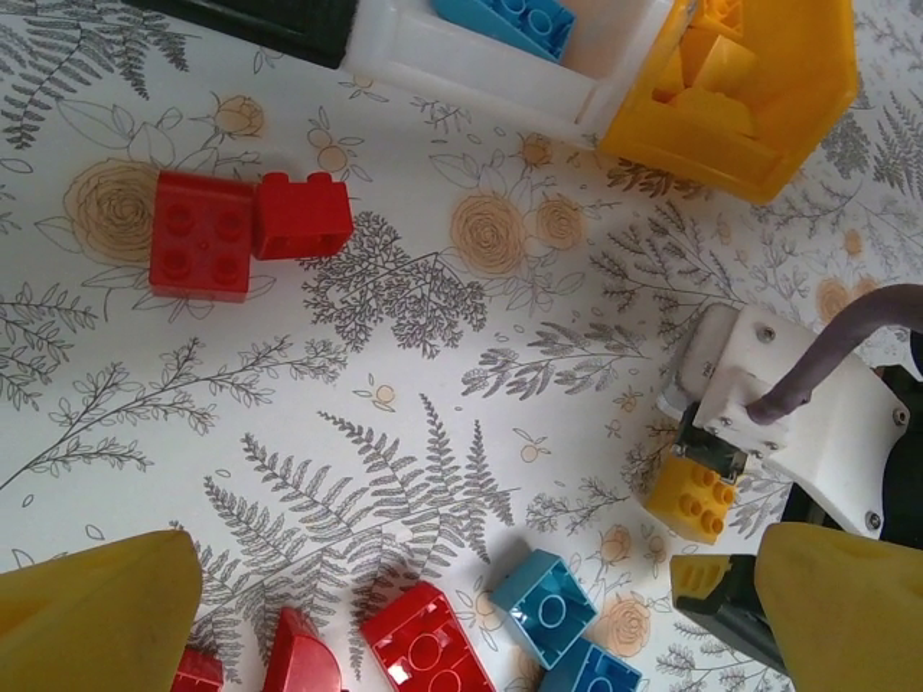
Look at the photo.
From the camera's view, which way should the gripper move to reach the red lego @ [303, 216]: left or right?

left

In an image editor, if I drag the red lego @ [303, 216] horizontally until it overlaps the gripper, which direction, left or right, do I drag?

right

